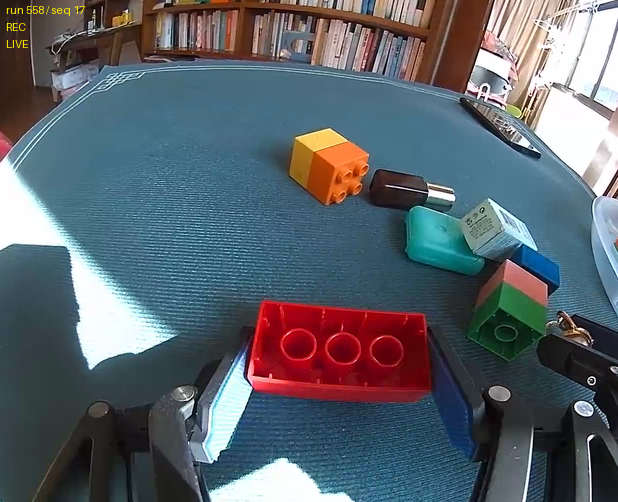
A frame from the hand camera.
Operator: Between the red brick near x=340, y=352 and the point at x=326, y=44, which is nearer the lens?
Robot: The red brick near x=340, y=352
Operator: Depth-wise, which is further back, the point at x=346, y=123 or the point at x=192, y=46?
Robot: The point at x=192, y=46
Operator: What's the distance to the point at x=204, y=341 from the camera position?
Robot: Approx. 12.3 cm
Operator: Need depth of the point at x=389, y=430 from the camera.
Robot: Approx. 10.7 cm
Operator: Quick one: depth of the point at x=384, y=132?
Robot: Approx. 28.6 cm
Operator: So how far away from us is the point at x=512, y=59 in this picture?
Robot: Approx. 309.3 cm
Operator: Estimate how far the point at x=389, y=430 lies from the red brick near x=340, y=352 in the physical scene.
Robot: Approx. 4.2 cm
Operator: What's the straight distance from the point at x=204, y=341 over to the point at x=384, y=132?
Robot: Approx. 25.5 cm
